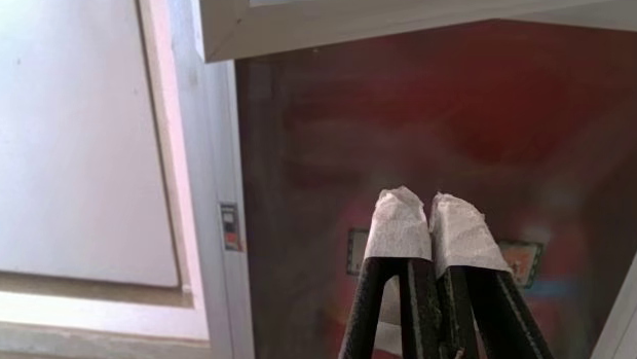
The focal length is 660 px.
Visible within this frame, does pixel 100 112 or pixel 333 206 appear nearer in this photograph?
pixel 333 206

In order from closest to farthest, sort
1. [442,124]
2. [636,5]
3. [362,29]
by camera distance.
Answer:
1. [362,29]
2. [636,5]
3. [442,124]

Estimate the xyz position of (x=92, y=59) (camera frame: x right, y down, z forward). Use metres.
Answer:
(-0.350, -0.185, 1.090)

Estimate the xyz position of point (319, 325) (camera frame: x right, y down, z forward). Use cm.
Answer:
(0.1, 23.7, 107.4)

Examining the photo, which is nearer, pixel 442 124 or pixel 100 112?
pixel 442 124

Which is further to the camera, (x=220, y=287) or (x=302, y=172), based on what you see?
(x=220, y=287)

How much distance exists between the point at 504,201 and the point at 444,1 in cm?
42.7

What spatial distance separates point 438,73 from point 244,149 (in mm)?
271

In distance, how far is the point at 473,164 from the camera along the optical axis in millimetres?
861

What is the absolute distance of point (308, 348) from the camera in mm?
1112

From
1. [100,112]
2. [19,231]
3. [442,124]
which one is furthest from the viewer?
[19,231]

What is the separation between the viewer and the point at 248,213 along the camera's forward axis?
951mm

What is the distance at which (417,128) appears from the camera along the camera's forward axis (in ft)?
2.755

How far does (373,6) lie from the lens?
50.6 cm

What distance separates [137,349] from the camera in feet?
4.722

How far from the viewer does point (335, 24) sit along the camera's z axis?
1.645ft

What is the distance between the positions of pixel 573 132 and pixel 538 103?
63 mm

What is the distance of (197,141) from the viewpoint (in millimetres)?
888

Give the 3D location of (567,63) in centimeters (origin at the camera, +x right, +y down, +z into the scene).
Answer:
(28.9, -13.5, 76.5)

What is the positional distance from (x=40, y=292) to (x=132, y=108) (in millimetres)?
495

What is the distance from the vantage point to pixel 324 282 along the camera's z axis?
101.5cm

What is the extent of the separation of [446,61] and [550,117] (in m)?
0.150

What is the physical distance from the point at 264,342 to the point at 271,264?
0.588 ft
